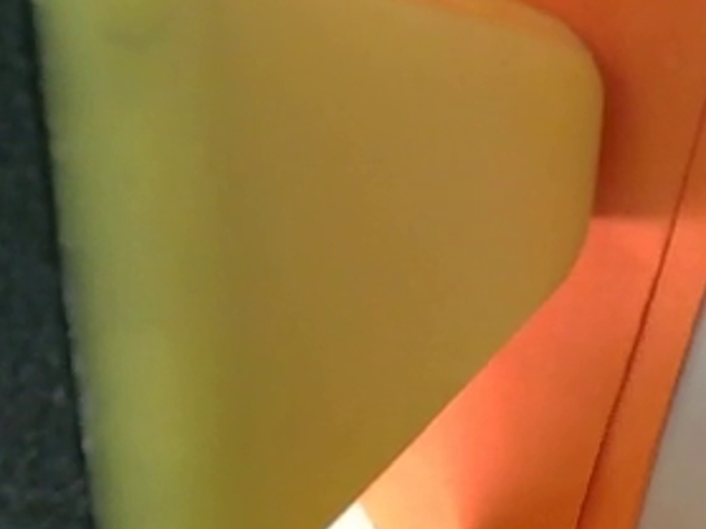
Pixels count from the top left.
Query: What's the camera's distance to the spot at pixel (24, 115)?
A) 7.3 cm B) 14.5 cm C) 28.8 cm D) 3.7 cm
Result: D) 3.7 cm
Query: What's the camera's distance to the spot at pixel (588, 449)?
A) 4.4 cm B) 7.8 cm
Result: B) 7.8 cm
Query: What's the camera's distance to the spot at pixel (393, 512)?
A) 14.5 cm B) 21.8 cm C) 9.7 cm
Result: C) 9.7 cm
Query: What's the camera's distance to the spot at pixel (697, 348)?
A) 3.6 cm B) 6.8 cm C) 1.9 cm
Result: B) 6.8 cm
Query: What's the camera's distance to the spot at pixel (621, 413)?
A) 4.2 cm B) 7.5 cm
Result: B) 7.5 cm
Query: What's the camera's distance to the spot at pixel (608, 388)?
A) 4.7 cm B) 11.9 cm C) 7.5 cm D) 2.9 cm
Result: C) 7.5 cm
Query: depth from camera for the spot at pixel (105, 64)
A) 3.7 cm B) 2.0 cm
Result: A) 3.7 cm
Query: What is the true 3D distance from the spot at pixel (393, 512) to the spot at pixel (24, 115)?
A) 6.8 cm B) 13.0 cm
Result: A) 6.8 cm
